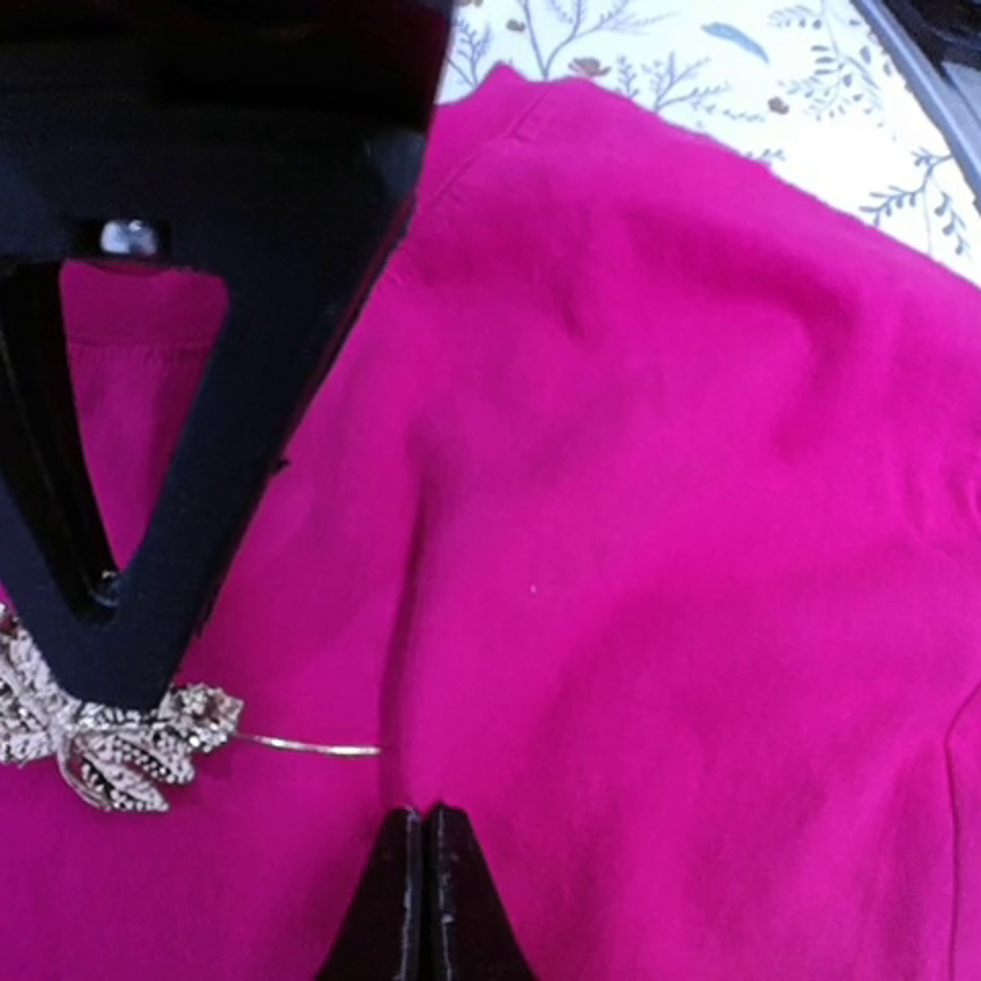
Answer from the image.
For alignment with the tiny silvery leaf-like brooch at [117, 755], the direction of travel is left.
